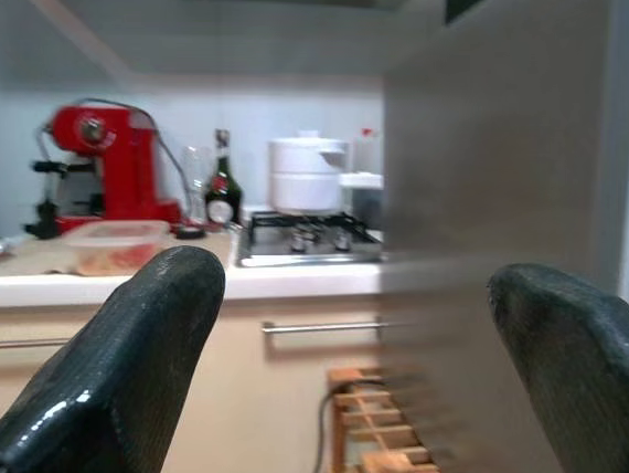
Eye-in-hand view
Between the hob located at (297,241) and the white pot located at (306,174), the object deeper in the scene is the white pot.
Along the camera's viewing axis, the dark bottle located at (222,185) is 1.087 m out.
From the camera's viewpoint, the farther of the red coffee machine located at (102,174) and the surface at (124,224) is the red coffee machine located at (102,174).
